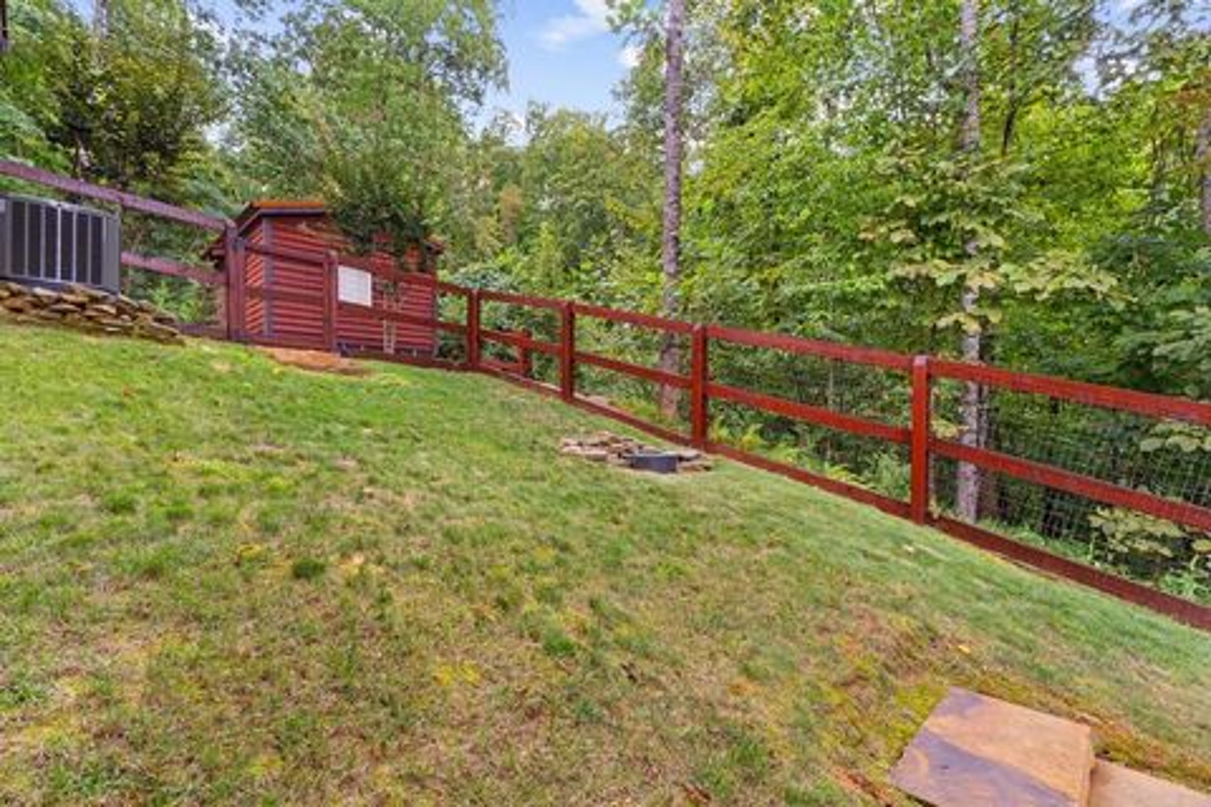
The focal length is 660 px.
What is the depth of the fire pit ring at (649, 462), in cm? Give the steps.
Edges: (625, 458), (678, 463)
True size ≈ 38.2 cm
Apparent size = √((678 − 625)² + (463 − 458)²) = 53 px
Depth = focal length × true size / apparent size = 660 × 38.2 / 53 = 475.7 cm
